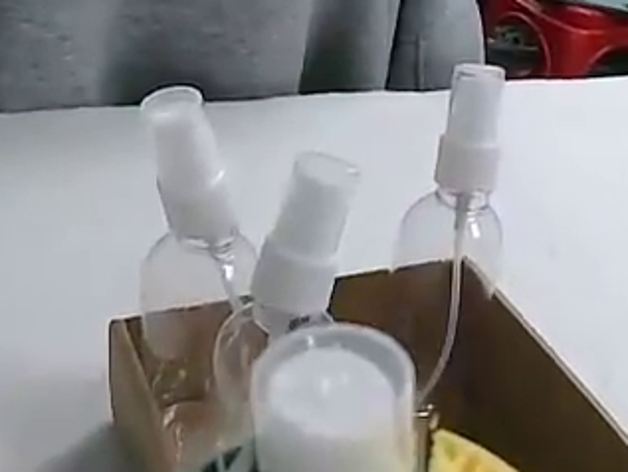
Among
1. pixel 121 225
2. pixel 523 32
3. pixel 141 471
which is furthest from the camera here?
pixel 523 32

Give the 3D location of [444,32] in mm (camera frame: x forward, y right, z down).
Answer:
(608, 89, -138)

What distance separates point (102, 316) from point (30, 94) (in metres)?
0.192

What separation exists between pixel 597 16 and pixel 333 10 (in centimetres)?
105.8

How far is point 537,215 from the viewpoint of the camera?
485 millimetres

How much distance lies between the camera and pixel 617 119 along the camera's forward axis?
57.3cm

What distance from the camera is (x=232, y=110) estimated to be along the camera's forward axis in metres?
0.567

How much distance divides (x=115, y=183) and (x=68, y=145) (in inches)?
1.84

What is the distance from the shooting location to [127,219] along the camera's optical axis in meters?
0.459

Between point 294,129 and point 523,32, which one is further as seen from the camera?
point 523,32

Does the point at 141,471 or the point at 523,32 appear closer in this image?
the point at 141,471

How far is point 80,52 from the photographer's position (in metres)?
0.528

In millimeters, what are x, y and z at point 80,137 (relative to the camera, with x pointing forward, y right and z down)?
(516, -131, -55)

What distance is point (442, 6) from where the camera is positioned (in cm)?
60.1

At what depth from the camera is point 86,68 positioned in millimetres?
536

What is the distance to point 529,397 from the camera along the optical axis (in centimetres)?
36.1

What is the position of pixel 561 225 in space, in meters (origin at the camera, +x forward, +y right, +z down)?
(0.479, 0.135, -0.006)

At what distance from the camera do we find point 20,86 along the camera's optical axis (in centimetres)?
53.0

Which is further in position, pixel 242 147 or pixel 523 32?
pixel 523 32

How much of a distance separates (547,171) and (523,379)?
19.1cm

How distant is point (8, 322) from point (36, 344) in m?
0.020

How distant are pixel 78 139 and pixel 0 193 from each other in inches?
2.39

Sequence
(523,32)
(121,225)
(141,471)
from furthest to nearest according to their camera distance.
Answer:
(523,32) → (121,225) → (141,471)
